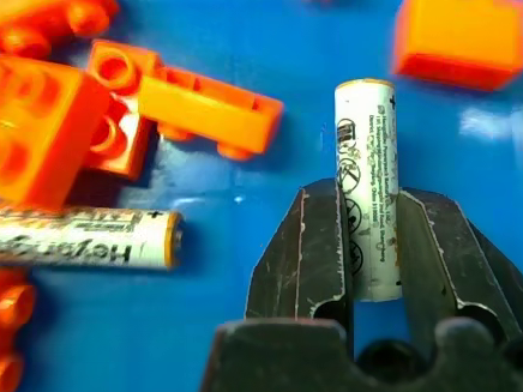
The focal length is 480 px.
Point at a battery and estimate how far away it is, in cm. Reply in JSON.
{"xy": [365, 102], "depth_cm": 11.8}
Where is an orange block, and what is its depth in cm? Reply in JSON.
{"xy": [461, 36], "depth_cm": 11.7}
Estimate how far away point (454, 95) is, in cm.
13.2
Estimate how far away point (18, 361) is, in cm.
10.6
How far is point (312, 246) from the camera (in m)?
0.082
